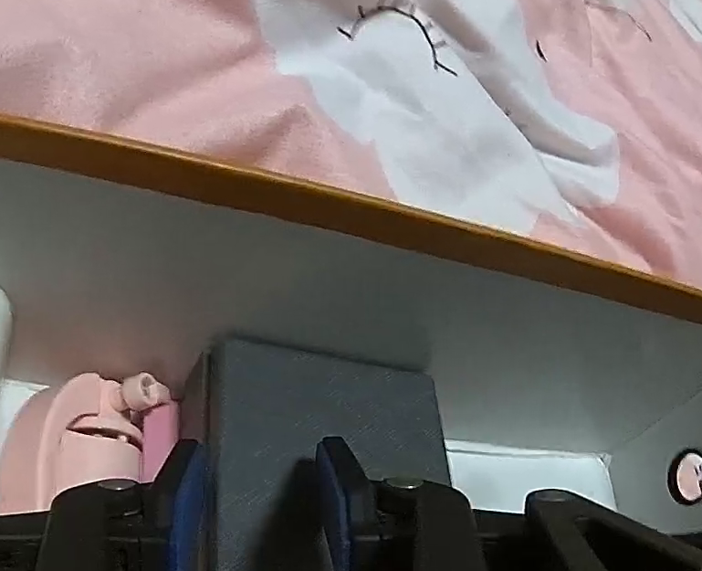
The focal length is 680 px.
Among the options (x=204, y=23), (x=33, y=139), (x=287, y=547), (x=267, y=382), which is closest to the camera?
(x=33, y=139)

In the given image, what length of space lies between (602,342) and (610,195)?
15.1 centimetres

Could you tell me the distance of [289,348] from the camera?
0.180 metres

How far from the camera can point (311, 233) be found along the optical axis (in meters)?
0.147

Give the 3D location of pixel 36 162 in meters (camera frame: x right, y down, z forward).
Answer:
(-0.062, -0.025, 0.122)

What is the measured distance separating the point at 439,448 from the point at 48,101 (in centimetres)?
14.0

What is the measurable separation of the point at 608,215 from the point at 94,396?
25.7 centimetres

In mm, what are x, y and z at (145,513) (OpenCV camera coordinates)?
(-32, 37, 101)

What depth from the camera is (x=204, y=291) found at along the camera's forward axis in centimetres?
16.1

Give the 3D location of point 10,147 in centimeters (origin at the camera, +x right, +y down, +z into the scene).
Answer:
(-6.6, -2.7, 11.8)

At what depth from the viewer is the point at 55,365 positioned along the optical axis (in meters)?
0.178

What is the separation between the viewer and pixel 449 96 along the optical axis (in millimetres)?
276

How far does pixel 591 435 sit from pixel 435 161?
0.414 feet

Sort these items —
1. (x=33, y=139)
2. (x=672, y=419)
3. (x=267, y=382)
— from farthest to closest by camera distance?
(x=672, y=419) → (x=267, y=382) → (x=33, y=139)

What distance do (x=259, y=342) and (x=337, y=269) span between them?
0.110 feet

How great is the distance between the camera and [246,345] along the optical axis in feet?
0.568

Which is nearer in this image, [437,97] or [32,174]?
[32,174]

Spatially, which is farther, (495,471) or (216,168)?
(495,471)

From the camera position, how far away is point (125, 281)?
15.4cm

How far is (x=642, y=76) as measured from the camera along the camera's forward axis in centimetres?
41.6

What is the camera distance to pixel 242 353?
171 mm

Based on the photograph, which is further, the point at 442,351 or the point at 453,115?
the point at 453,115
